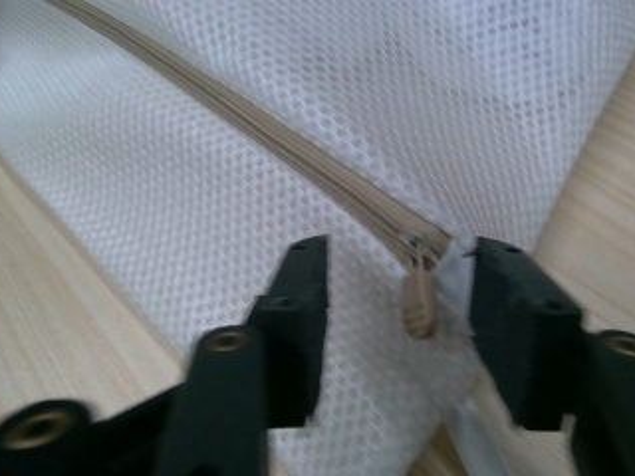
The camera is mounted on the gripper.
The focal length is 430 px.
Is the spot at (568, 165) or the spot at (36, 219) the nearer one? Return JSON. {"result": "spot at (568, 165)"}
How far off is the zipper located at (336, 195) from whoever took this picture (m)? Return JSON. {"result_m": 0.118}
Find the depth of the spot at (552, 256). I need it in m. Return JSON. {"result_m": 0.134}
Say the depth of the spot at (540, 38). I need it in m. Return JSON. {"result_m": 0.140}
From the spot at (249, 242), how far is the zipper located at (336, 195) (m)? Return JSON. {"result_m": 0.030}
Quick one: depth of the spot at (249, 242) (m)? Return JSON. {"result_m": 0.128}
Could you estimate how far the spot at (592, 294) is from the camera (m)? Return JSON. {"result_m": 0.127}
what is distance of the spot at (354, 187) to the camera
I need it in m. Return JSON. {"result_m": 0.114}
